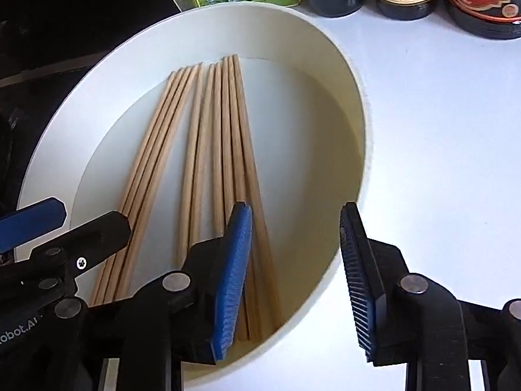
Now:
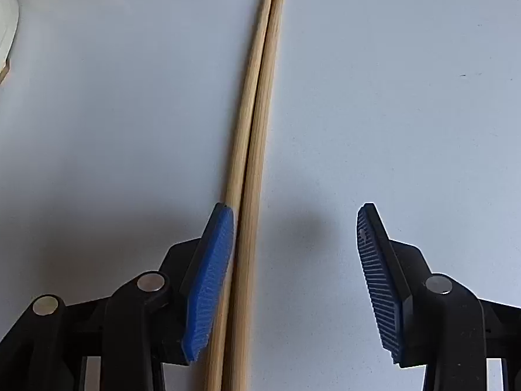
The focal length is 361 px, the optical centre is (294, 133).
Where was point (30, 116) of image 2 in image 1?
hidden
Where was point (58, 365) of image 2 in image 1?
on the gripper
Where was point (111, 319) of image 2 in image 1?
on the gripper
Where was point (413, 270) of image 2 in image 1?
on the gripper
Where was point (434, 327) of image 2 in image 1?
on the gripper
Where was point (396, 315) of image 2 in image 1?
on the gripper
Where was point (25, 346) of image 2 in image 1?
on the gripper
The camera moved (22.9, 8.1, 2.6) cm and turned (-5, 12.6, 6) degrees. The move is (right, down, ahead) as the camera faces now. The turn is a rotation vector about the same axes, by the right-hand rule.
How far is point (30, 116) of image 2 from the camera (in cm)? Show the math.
In image 1: hidden, so can't triangulate
Estimated depth ≈ 19.4 cm
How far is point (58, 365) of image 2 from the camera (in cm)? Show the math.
In image 1: it moves with the camera, so can't triangulate
Estimated depth ≈ 5.0 cm
